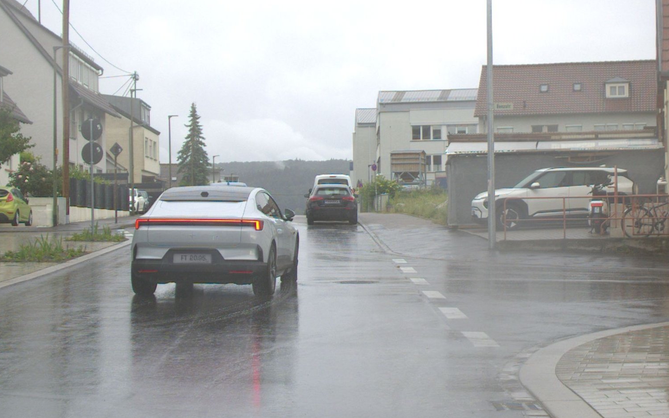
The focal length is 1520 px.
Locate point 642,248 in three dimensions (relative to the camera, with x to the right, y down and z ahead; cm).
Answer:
(638, 81, 3139)

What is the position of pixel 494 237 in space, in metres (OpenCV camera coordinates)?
(3.81, 0.67, 36.17)

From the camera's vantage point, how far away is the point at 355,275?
177 ft

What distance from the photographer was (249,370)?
20.4 m

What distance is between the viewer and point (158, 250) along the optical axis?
2052 centimetres

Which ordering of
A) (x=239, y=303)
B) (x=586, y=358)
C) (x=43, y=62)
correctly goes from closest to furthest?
(x=586, y=358) → (x=239, y=303) → (x=43, y=62)

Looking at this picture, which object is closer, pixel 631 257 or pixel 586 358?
pixel 586 358

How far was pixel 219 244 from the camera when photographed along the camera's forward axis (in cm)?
2032

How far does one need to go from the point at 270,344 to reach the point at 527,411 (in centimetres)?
1027

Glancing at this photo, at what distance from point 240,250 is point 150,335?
5.52ft

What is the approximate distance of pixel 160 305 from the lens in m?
21.1

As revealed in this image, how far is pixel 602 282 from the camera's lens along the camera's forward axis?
3445 centimetres

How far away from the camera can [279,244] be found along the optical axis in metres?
20.8

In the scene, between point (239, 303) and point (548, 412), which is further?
point (239, 303)

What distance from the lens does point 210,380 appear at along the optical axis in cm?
2030

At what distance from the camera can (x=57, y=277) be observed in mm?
25752

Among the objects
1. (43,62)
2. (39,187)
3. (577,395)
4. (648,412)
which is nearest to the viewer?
(648,412)

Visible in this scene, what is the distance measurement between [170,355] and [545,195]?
19913 millimetres

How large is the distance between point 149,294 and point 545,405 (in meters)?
11.0

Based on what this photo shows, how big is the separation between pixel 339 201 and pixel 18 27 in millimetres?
29874

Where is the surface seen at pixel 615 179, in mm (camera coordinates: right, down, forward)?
(7216, -745, 39013)

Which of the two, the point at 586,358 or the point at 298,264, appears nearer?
the point at 586,358

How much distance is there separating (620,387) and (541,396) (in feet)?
2.30
